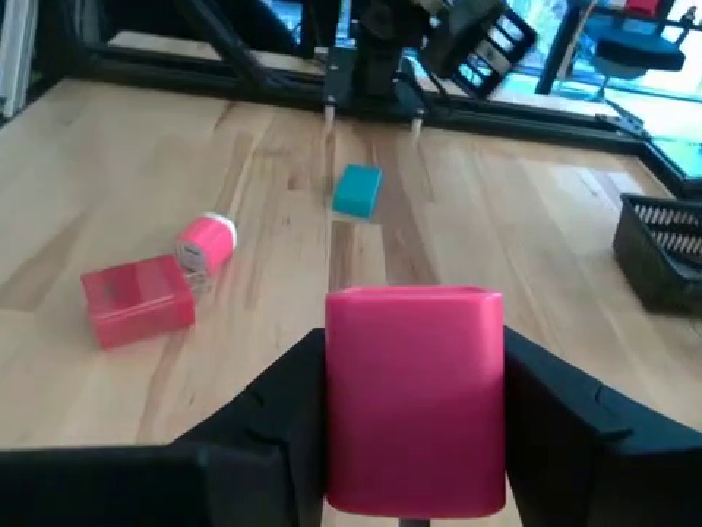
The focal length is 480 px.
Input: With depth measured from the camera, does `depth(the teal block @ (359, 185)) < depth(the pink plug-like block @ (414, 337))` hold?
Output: No.
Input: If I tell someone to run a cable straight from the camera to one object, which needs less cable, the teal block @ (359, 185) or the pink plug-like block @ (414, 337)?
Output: The pink plug-like block.
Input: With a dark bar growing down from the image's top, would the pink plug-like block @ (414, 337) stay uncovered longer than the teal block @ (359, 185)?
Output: Yes.
